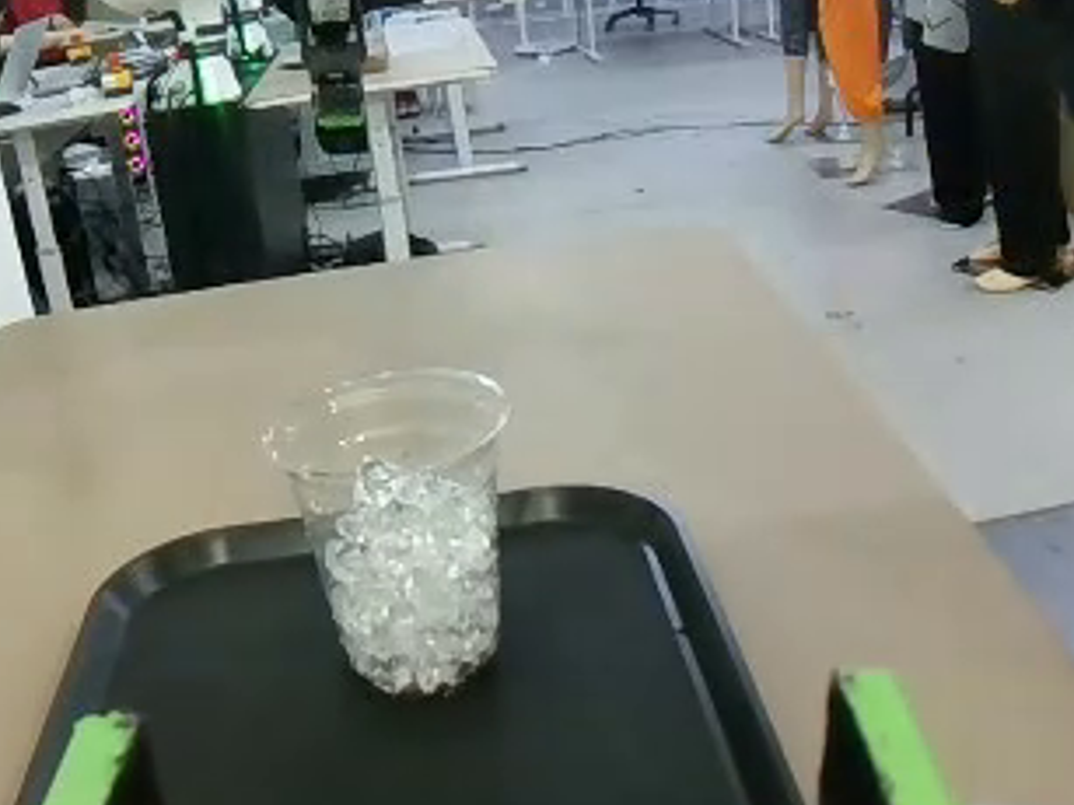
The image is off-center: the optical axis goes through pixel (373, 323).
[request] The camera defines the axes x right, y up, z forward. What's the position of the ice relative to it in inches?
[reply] (0.6, -3.2, 16.9)
